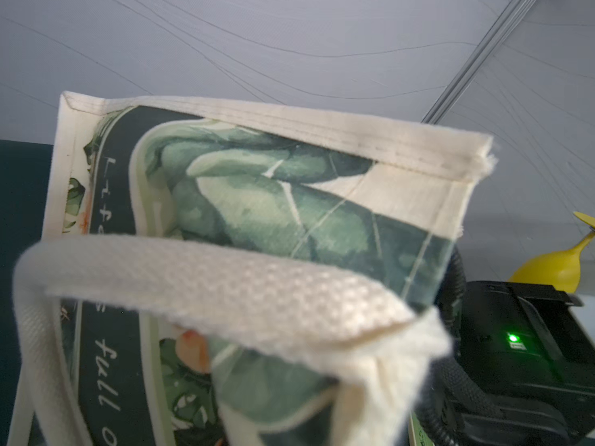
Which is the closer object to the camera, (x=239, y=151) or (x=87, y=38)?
(x=239, y=151)

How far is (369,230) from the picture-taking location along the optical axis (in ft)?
0.212

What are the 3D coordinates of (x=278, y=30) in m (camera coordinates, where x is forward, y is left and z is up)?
(0.516, 0.039, 0.350)

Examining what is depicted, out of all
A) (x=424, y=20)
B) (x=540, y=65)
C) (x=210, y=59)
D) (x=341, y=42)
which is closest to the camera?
(x=210, y=59)

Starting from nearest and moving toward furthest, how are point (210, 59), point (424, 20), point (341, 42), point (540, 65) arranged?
point (210, 59) → point (341, 42) → point (424, 20) → point (540, 65)

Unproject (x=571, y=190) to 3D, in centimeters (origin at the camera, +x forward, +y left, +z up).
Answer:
(65.8, -58.0, 6.6)

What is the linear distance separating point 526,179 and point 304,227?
849mm

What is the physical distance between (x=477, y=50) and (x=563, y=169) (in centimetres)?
35.0

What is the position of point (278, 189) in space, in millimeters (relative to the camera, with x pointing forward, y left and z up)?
(68, 5, 8)

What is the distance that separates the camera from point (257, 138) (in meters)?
0.077

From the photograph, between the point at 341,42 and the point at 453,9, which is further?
the point at 453,9

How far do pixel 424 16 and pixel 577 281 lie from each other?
0.573 meters

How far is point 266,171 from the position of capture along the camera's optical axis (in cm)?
7.1

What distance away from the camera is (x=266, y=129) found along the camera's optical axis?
78 mm

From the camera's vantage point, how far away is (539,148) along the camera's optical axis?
2.296ft

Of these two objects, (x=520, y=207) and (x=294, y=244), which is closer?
(x=294, y=244)

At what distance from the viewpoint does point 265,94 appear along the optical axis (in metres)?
0.599

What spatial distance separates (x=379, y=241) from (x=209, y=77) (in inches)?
22.43

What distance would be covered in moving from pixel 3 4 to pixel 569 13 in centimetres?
107.6

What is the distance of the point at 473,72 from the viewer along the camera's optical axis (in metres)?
0.802

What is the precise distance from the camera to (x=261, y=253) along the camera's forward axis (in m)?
0.060

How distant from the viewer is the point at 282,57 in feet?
1.826

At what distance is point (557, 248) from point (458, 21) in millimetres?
531
